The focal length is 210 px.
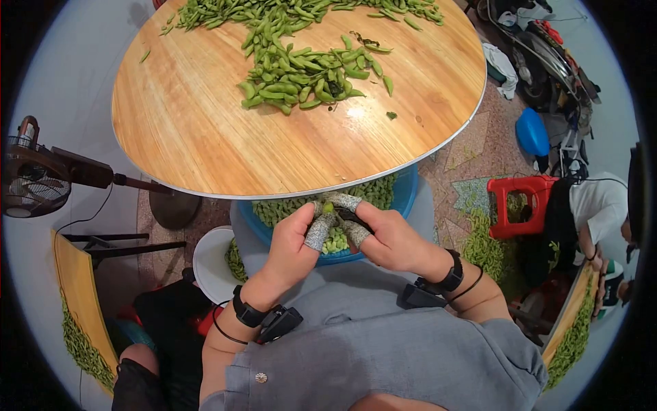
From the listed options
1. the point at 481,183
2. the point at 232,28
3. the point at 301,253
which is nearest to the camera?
the point at 301,253

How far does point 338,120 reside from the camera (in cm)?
30.6

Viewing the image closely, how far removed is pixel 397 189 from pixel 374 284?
0.861 ft

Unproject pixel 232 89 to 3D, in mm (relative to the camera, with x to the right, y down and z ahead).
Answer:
(-164, -189, 308)

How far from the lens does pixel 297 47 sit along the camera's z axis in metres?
0.322

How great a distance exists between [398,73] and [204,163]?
37.1 cm

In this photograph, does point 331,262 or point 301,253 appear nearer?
point 301,253

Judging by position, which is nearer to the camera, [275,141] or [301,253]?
[301,253]

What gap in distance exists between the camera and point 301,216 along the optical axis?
250mm

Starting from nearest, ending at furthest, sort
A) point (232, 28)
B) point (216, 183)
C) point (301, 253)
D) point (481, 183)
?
point (301, 253), point (216, 183), point (232, 28), point (481, 183)

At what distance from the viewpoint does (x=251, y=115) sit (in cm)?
30.3

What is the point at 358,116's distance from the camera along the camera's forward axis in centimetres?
30.8

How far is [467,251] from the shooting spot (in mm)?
1034

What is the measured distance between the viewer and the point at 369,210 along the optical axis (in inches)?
9.61

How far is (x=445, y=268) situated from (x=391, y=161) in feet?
0.567

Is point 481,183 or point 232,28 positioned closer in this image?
point 232,28

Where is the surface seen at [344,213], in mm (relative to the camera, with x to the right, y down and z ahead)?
(23, 20, 258)

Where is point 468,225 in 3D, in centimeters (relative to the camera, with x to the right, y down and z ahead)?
(87.6, 17.4, 105.7)

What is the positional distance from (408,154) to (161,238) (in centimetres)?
140.2

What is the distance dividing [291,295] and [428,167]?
1044 millimetres

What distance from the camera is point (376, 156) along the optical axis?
0.302m

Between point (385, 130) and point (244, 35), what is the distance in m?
0.353

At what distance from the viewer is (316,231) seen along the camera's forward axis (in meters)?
0.252
